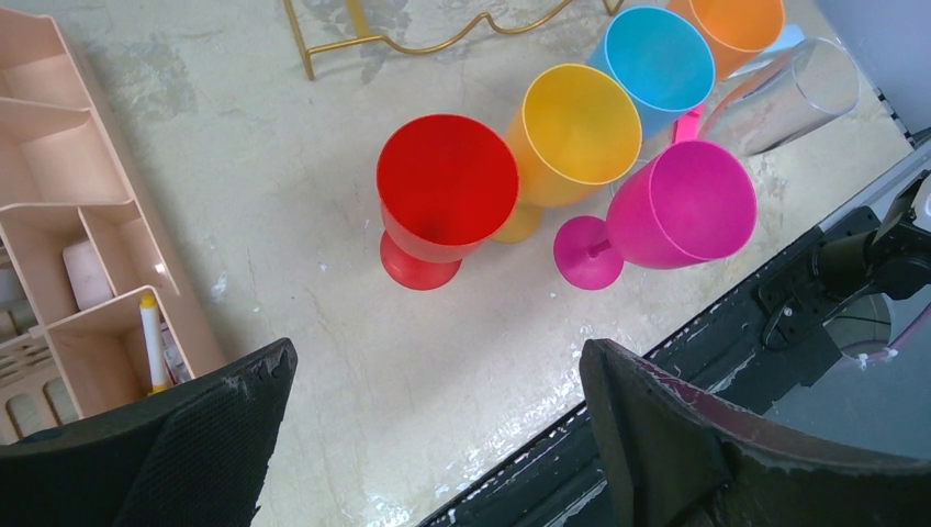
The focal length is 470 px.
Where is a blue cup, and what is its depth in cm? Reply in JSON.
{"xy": [654, 55], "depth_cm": 36.2}
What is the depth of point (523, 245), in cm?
45.2
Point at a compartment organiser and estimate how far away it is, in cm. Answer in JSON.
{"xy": [40, 77], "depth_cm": 38.5}
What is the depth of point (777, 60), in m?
0.30
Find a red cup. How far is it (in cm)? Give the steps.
Location: (447, 165)
Endpoints: (381, 202), (516, 202)
Size in pixels = 516 - 381 = 135 px
Physical size ≈ 8.6 cm
Distance from the camera = focal length × physical size / size in pixels = 470 × 8.6 / 135 = 29.9 cm
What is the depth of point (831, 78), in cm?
30.4
